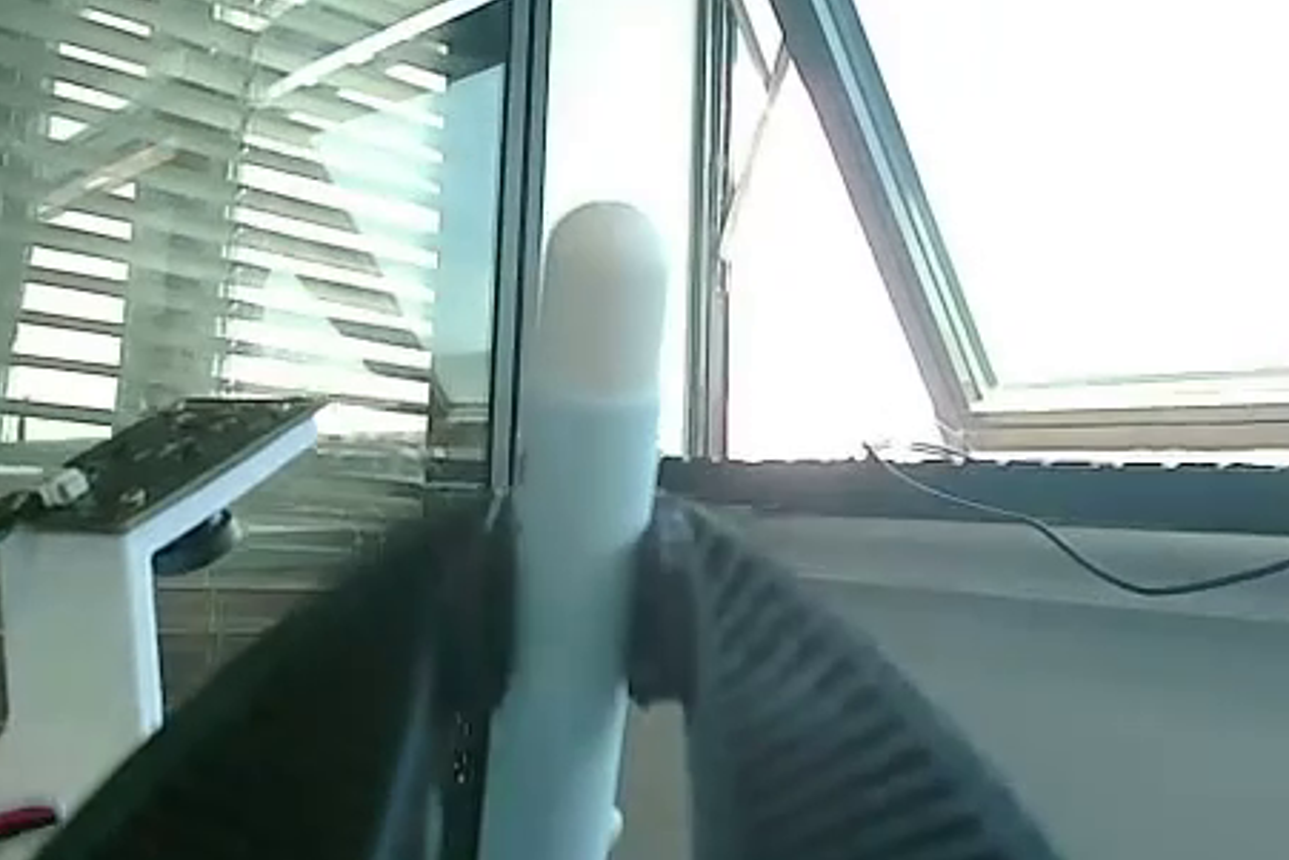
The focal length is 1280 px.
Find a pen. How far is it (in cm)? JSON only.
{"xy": [573, 455], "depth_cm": 11.9}
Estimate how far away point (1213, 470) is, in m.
0.487
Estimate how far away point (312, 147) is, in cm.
84.8
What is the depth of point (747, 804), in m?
0.088
